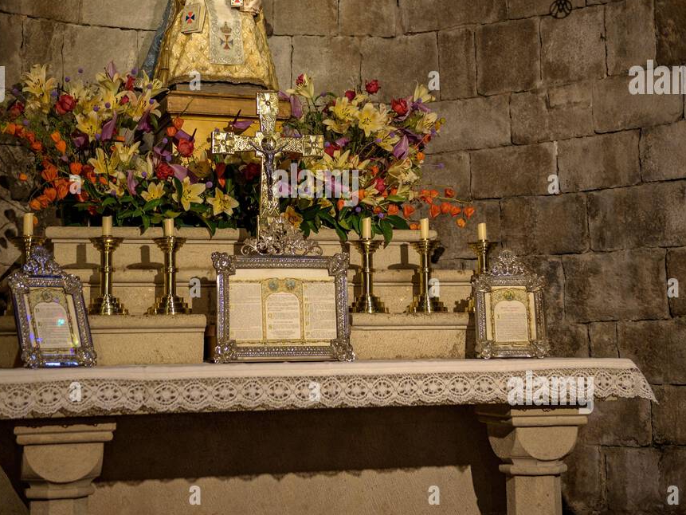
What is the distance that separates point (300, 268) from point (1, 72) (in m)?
2.78

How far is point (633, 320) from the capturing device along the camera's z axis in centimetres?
640

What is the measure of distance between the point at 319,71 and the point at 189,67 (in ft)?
4.52

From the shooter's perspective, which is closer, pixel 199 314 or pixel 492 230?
pixel 199 314

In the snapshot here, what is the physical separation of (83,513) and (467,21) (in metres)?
4.20

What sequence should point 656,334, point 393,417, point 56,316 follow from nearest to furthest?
point 56,316, point 393,417, point 656,334

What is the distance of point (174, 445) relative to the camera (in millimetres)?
4910

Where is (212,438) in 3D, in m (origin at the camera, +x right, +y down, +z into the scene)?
(-0.56, 0.78, 4.96)

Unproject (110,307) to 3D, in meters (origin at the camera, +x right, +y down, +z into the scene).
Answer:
(-0.97, 0.21, 4.78)

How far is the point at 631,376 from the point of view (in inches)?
185

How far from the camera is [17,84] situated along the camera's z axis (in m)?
6.54

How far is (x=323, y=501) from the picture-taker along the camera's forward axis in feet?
16.7

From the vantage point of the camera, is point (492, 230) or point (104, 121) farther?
point (492, 230)

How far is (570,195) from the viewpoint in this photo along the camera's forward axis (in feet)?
22.0

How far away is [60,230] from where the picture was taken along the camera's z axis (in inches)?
203

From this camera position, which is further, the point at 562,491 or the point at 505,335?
the point at 562,491

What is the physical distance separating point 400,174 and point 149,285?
1.37 meters

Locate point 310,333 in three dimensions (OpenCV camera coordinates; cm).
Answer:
(-13, 31, 462)

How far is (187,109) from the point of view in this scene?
5.93 m

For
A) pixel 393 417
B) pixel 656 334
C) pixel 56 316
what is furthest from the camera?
pixel 656 334

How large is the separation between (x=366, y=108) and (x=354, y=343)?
1.22 meters

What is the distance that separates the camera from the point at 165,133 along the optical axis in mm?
5958

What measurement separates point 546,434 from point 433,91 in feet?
10.0
